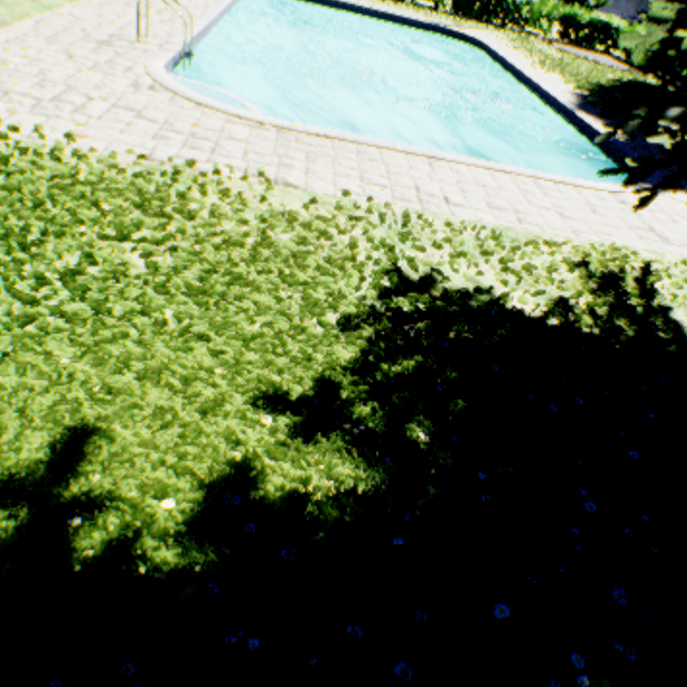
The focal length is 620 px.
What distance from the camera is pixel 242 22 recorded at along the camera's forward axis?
2388 cm

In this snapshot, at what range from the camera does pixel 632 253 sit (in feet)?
26.3

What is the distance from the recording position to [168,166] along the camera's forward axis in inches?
295

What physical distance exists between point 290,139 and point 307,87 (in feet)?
52.6

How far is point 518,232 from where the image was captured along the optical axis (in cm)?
789

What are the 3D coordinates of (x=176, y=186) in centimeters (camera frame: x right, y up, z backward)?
(-183, 178, -709)

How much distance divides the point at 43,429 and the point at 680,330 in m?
6.02

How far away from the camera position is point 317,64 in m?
27.5

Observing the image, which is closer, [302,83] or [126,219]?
[126,219]

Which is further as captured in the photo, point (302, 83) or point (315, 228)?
point (302, 83)

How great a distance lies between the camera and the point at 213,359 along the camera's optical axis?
15.3 feet

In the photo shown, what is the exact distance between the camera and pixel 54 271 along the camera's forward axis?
17.1 feet

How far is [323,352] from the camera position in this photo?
4.92 metres

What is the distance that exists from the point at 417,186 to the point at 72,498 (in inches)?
254

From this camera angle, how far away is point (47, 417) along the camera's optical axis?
3.86m

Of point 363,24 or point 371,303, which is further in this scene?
point 363,24

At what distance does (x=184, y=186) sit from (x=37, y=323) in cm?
302

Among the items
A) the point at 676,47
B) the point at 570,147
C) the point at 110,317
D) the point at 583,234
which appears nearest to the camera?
the point at 110,317

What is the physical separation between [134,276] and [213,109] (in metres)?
5.30

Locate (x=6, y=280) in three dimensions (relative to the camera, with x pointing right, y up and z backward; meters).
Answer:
(-2.53, 0.50, -5.02)

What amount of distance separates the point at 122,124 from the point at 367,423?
241 inches

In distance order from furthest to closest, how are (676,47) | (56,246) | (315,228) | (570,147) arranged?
(676,47) > (570,147) > (315,228) > (56,246)

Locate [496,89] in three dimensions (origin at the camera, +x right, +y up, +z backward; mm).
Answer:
(5913, 9788, -22703)
